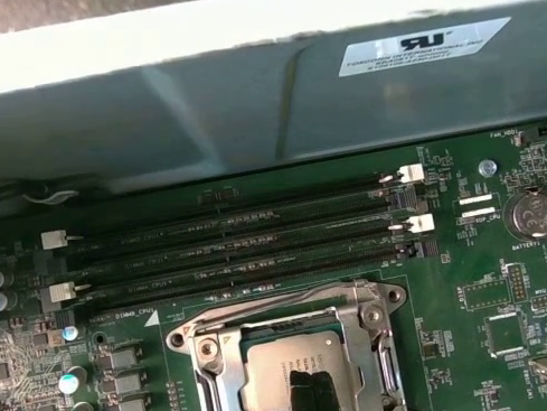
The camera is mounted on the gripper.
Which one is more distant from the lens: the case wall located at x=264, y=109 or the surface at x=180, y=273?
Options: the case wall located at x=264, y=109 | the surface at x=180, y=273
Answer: the surface at x=180, y=273
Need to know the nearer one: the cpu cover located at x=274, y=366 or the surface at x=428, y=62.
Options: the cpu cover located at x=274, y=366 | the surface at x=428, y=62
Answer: the surface at x=428, y=62
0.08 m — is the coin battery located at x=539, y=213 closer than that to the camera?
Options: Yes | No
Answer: No
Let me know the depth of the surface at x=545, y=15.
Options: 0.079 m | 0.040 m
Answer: 0.079 m
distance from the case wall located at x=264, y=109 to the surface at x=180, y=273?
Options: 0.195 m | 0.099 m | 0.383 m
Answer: 0.099 m
